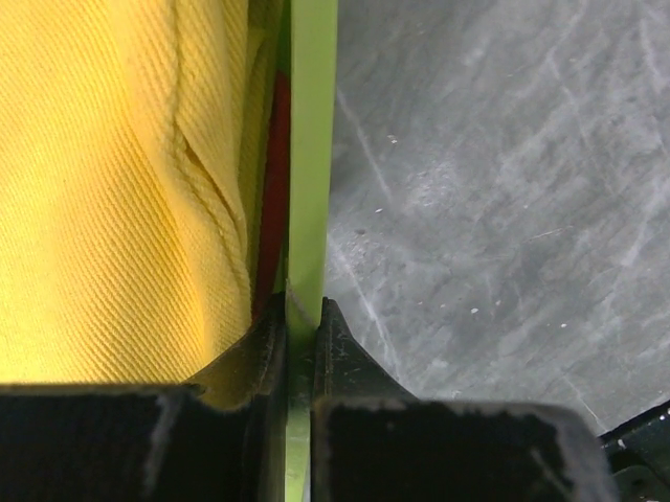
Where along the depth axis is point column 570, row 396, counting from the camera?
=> 23.6cm
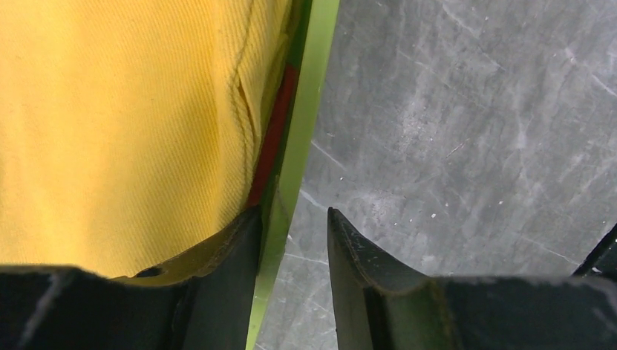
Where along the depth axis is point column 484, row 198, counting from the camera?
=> 21.1cm
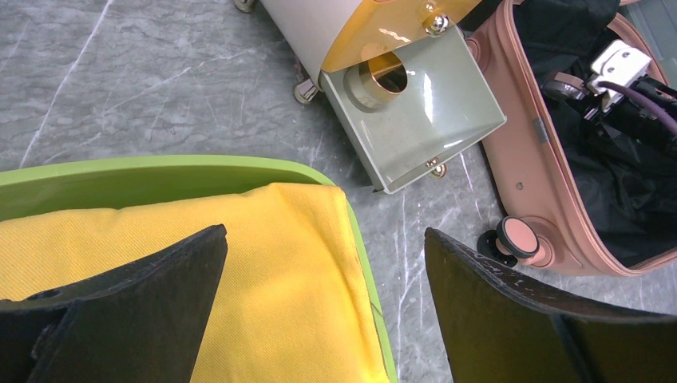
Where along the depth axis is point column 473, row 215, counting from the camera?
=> 46.2cm
